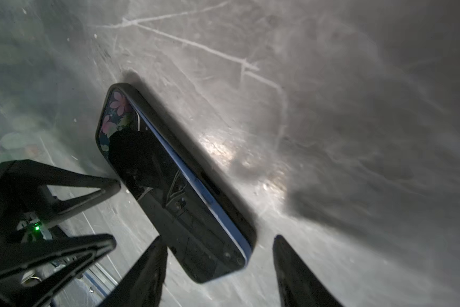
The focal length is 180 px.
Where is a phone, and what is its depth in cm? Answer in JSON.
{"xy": [208, 235], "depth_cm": 12.2}
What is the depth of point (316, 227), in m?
0.102
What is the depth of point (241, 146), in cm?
10.9
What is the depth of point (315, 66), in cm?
8.0
